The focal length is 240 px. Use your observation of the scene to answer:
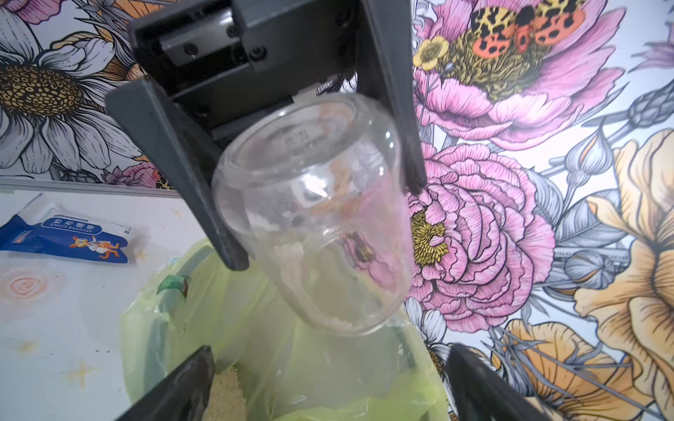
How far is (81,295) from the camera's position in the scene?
12.99 inches

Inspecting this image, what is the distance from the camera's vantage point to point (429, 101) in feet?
1.53

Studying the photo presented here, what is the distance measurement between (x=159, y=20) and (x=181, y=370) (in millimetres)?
125

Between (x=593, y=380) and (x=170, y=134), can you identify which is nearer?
(x=170, y=134)

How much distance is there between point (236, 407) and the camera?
0.973ft

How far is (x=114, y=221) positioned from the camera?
0.43 metres

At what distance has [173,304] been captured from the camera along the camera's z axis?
0.14m

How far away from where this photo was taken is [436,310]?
458 millimetres

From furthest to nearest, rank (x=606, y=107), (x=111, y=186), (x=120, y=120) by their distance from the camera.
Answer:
(x=111, y=186) → (x=606, y=107) → (x=120, y=120)

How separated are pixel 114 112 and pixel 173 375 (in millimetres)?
86

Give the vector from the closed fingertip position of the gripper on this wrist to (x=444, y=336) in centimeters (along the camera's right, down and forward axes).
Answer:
(21.6, 15.6, 35.4)

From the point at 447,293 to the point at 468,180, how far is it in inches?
7.87

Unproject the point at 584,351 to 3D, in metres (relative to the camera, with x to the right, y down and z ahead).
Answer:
(0.371, 0.179, 0.344)

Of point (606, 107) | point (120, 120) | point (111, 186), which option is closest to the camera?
point (120, 120)

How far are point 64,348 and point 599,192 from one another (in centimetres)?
73.7

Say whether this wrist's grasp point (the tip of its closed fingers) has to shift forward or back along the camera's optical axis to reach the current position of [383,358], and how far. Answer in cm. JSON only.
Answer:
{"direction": "forward", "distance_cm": 14.4}

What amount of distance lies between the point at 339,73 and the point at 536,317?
0.46 meters

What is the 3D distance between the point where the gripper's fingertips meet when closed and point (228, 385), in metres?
0.30

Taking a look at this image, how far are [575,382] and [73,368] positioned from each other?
677 millimetres

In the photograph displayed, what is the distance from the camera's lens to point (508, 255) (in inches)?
15.59

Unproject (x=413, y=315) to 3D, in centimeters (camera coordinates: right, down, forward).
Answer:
(16.7, 18.2, 48.2)

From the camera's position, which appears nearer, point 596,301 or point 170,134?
point 170,134

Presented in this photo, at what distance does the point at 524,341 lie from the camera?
383 millimetres

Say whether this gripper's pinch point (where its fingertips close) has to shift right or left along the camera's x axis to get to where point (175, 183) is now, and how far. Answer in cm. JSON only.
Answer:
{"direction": "left", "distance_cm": 6.0}

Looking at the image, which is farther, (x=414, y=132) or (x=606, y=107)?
(x=606, y=107)

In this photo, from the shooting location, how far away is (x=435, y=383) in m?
0.21

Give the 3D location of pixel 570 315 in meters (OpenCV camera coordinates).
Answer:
(0.360, 0.133, 0.353)
